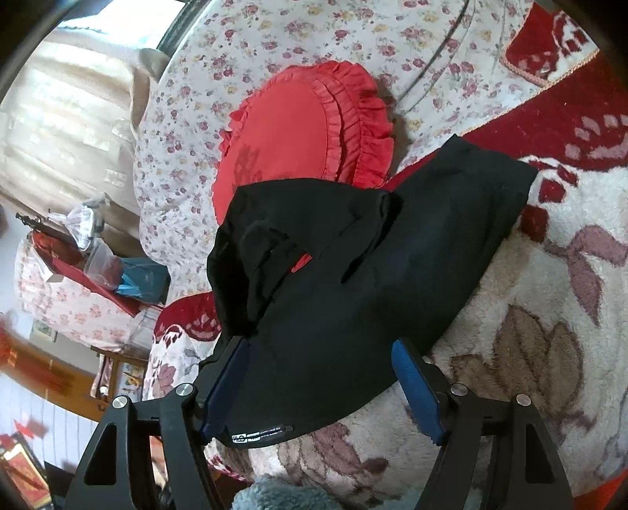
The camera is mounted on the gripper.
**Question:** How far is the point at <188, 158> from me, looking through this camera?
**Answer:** ~0.533 m

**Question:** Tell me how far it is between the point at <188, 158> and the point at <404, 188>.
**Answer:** ~0.581 m

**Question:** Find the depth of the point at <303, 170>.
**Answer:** ~0.312 m

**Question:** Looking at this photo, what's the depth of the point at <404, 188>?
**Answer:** ~0.229 m

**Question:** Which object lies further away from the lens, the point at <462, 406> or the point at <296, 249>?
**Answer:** the point at <296, 249>

